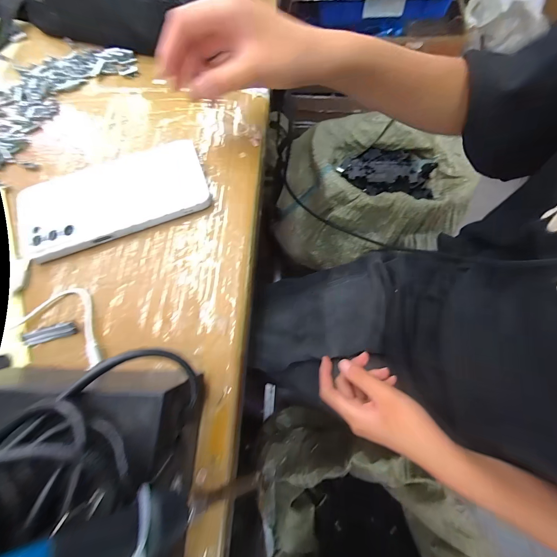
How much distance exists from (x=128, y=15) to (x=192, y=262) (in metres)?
0.280

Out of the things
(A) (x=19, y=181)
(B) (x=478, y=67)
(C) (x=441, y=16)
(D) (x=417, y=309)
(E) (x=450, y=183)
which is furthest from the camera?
(C) (x=441, y=16)

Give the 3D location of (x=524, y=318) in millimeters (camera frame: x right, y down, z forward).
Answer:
(242, 38, 258)

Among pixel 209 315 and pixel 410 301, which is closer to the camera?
pixel 209 315

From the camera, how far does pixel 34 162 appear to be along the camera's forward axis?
269mm

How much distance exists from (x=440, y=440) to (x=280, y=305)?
265 mm

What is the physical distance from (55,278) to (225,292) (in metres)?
0.145

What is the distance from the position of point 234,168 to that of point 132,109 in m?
0.143

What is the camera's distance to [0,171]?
0.878 feet

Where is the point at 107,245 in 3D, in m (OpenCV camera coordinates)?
(-0.152, -0.030, 0.236)

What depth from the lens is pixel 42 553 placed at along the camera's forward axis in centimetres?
9.7

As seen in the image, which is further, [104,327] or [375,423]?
[375,423]

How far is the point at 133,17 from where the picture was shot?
0.274 metres

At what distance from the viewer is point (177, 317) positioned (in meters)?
0.215

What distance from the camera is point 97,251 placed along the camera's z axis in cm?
23.4

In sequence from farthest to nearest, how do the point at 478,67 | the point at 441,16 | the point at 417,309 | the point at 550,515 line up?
the point at 441,16, the point at 417,309, the point at 478,67, the point at 550,515

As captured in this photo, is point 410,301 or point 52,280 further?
point 410,301

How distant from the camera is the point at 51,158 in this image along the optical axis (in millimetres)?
272

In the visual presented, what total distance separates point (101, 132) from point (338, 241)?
1.351ft

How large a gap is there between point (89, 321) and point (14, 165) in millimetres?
197

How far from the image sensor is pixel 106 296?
22.2cm

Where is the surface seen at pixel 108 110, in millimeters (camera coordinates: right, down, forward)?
(-187, -186, 289)

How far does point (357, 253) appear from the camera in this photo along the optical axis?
1.752ft
